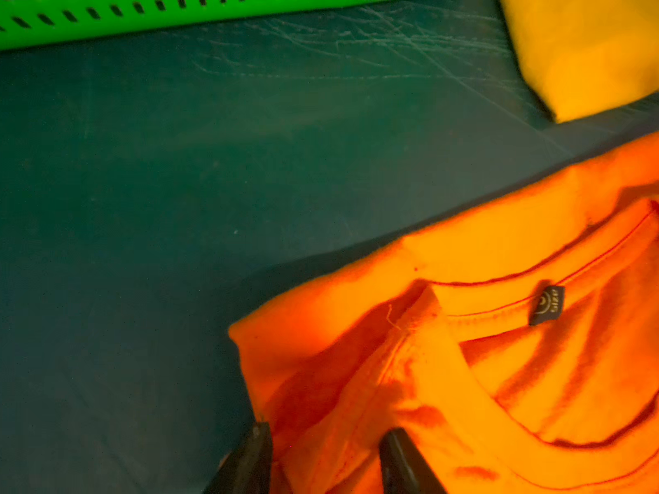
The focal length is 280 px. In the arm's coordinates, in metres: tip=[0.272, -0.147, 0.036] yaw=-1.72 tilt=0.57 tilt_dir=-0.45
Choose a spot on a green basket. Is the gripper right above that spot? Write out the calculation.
Green basket: at (28, 29)
Where the gripper would land: (328, 413)
Error right in the image ≈ -0.106 m
Error up in the image ≈ 0.126 m
Image right, in the arm's axes = (cos(yaw), sin(yaw)) = (cos(-1.72), sin(-1.72)) = (-0.149, -0.989)
Image up, in the arm's axes = (-sin(yaw), cos(yaw)) = (0.989, -0.149)
Move = error right × image right + error up × image up = -0.106 × (-0.149, -0.989) + 0.126 × (0.989, -0.149) = (0.140, 0.086) m
Target = tip + move = (0.272, -0.147) + (0.140, 0.086) = (0.412, -0.061) m
Length of the move = √(0.140² + 0.086²) = 0.164 m
Lined up (within 0.02 m)? 0.164 ≥ 0.02, so no
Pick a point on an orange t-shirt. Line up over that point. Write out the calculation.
Orange t-shirt: at (585, 402)
Where the gripper would land: (328, 413)
Error right in the image ≈ 0.123 m
Error up in the image ≈ -0.010 m (measured parallel to the ground, though from here the point appears above the landing spot)
Image right, in the arm's axes = (cos(yaw), sin(yaw)) = (cos(-1.72), sin(-1.72)) = (-0.149, -0.989)
Image up, in the arm's axes = (-sin(yaw), cos(yaw)) = (0.989, -0.149)
Move = error right × image right + error up × image up = 0.123 × (-0.149, -0.989) + (-0.010) × (0.989, -0.149) = (-0.028, -0.120) m
Target = tip + move = (0.272, -0.147) + (-0.028, -0.120) = (0.244, -0.267) m
Length of the move = √((-0.028)² + (-0.120)²) = 0.123 m
Already lined up (within 0.02 m)? 0.123 ≥ 0.02, so no
